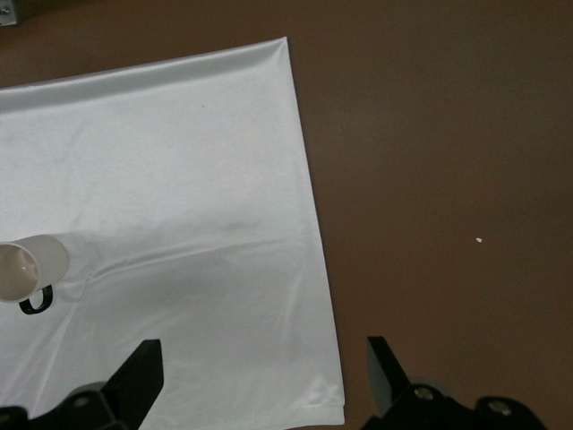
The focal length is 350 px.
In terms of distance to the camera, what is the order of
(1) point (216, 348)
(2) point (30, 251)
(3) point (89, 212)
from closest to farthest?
(2) point (30, 251) < (3) point (89, 212) < (1) point (216, 348)

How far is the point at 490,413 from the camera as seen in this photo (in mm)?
93

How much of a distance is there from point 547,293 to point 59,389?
36.89 inches

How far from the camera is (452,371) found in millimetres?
669

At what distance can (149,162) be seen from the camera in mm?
597

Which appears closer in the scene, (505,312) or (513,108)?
(513,108)

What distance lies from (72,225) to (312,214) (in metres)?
0.42

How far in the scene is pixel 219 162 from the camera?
60.2 cm

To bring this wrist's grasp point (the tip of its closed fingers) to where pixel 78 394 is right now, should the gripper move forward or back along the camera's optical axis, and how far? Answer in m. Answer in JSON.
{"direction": "back", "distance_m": 0.058}

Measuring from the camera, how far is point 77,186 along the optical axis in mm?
596

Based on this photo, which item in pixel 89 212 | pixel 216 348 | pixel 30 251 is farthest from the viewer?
pixel 216 348

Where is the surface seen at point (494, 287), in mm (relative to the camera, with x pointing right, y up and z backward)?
(390, -134, -650)

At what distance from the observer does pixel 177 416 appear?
0.66 m

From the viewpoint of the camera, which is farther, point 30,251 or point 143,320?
point 143,320

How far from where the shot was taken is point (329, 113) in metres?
0.60

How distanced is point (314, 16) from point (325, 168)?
25.6cm

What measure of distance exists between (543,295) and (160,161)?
0.75 metres

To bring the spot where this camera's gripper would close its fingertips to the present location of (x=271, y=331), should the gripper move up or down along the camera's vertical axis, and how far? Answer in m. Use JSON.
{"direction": "down", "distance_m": 0.155}

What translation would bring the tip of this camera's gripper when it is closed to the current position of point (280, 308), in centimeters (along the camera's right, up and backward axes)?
(-0.4, -11.0, -47.5)

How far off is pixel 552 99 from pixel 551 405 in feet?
1.94

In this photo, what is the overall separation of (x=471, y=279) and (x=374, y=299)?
0.19 meters

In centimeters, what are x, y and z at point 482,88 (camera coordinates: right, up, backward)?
(34.0, 22.6, -60.4)

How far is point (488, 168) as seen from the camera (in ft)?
2.04

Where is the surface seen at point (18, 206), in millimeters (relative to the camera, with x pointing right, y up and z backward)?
(-469, 17, -595)

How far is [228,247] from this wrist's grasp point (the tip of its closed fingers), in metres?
0.47

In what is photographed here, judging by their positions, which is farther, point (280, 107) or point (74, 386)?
point (74, 386)

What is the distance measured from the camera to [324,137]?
0.60 meters
